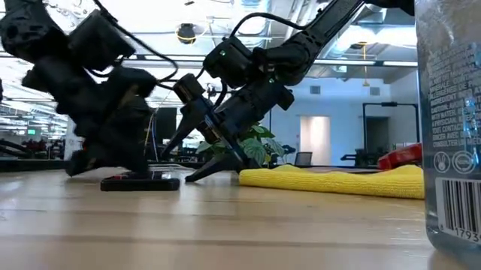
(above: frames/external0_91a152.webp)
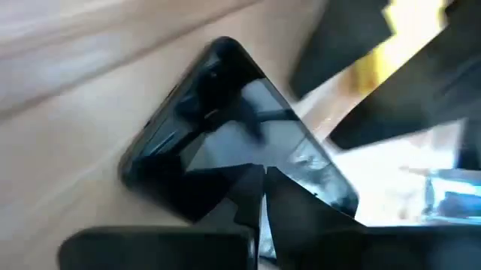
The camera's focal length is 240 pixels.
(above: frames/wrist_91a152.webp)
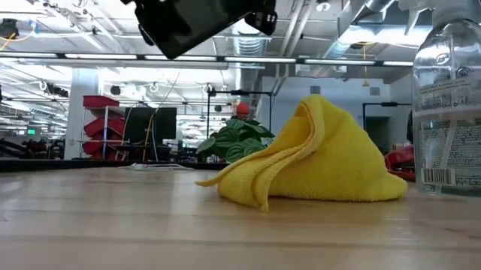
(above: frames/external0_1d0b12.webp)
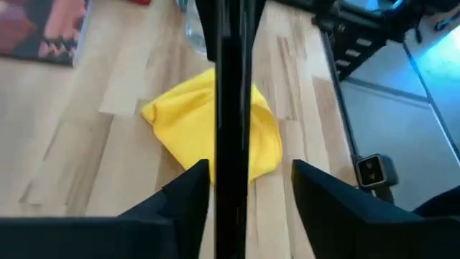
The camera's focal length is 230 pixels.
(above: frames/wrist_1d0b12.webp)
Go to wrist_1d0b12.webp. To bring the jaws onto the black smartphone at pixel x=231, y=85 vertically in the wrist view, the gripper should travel 0.04 m up.
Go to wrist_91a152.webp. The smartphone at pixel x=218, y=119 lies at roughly 0.12 m from the camera.
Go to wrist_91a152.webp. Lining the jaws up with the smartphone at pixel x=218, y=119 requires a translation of 0.02 m left and 0.02 m up.
